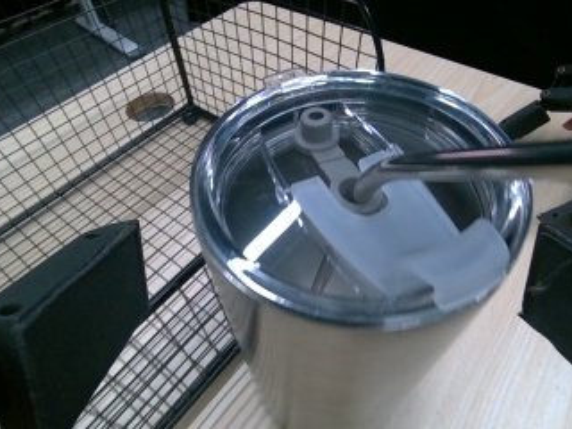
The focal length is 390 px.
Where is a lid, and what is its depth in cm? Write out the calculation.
Location: (365, 263)
Edges: (191, 181), (527, 214)
Span in pixels = sqrt((527 - 191)^2 + (214 - 181)^2) = 338 px
Real span ≈ 8.0 cm
Distance from the camera = focal length * real span / span in pixels = 390 * 8.0 / 338 = 9.2 cm
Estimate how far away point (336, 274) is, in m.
0.090
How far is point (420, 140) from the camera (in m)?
0.123
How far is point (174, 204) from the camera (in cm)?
31.0
